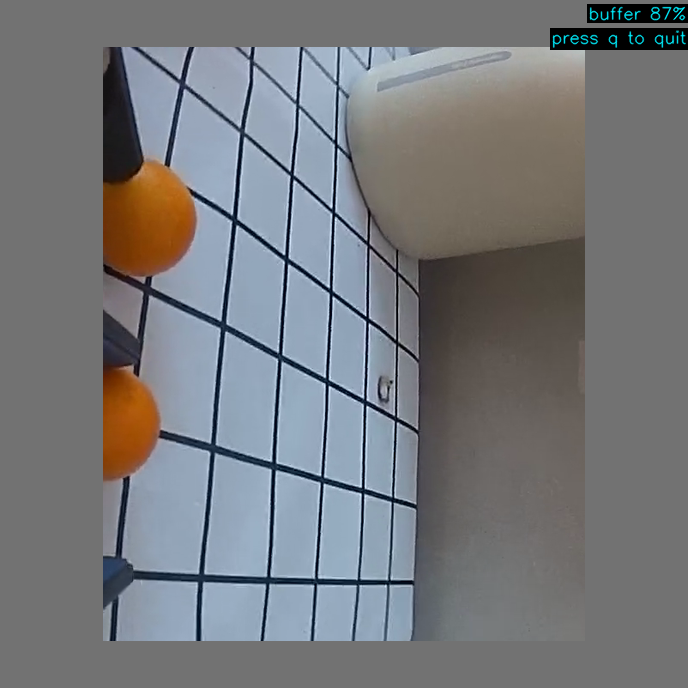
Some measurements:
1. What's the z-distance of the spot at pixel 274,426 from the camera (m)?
Around 0.264 m.
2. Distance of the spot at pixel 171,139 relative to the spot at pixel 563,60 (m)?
Straight line: 0.217 m.
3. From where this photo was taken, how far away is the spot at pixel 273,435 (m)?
It's 0.262 m away.
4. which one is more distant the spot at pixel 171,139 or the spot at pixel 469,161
I think the spot at pixel 469,161.
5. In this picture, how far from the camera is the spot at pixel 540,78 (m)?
That's 0.315 m.
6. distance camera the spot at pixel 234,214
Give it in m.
The spot at pixel 234,214 sits about 0.261 m away.
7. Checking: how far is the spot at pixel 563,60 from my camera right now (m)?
Around 0.313 m.
